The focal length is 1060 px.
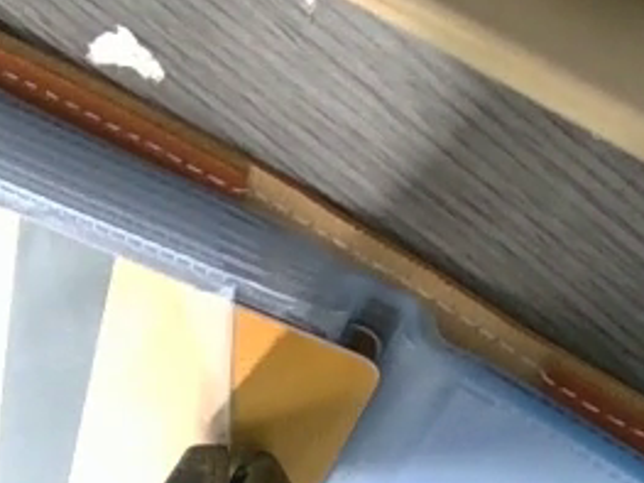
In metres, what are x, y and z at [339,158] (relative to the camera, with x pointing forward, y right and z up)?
(0.128, 0.002, 0.010)

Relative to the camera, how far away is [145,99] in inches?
5.28

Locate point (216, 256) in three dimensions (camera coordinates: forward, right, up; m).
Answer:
(0.128, -0.013, -0.002)

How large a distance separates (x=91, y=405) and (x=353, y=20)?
0.221ft

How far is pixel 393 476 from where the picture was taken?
0.454ft

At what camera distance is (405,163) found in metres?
0.124

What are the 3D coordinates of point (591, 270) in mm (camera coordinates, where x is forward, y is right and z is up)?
(123, 30, -4)

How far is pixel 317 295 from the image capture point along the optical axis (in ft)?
0.424

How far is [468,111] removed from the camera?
11.8 centimetres

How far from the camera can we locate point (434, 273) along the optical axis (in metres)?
0.131

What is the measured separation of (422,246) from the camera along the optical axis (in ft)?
0.428

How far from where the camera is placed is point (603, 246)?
121 millimetres

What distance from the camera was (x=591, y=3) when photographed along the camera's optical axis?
0.067 m
